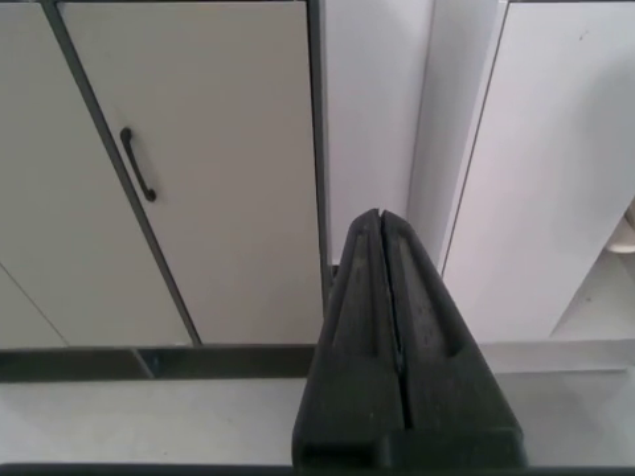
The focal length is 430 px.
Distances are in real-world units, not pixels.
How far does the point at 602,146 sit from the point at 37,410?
1120 millimetres

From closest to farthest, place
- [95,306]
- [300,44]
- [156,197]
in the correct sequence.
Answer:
[300,44], [156,197], [95,306]

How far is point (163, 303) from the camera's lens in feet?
2.461

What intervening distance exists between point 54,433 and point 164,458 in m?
0.239

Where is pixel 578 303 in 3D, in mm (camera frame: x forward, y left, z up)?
(898, -555, -139)

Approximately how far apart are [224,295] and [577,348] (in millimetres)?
770

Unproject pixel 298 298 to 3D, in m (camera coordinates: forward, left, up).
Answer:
(0.725, 0.031, -0.099)

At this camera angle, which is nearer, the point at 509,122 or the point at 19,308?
the point at 509,122

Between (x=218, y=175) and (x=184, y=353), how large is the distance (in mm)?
504

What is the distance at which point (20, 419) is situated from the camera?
3.057ft

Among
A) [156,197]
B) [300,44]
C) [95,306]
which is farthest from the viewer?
[95,306]

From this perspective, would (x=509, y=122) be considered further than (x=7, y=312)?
No

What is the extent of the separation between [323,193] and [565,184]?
1.018 ft

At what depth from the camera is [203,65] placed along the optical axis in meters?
0.450

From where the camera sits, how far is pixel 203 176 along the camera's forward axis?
54.9 centimetres

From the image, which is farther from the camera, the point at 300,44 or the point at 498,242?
the point at 498,242

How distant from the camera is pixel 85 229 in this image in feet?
2.072

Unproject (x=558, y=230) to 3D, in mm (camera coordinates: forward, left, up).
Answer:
(609, -346, 10)

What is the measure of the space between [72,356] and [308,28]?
83.2cm

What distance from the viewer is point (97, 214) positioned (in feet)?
2.001

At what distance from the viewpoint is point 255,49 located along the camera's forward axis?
0.432 metres

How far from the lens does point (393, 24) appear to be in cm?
67.7

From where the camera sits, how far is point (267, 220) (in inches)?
23.43
